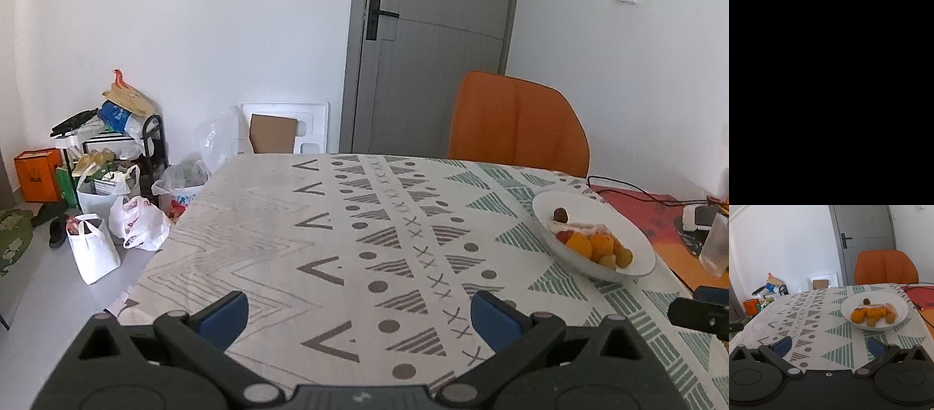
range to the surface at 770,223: 1.43 meters
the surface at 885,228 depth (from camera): 1.29 meters
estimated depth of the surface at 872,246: 1.47 meters
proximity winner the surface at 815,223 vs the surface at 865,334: the surface at 865,334
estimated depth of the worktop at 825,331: 0.33 meters
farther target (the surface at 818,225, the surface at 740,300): the surface at 740,300
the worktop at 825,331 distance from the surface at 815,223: 1.71 meters
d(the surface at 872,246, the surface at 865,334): 1.60 meters
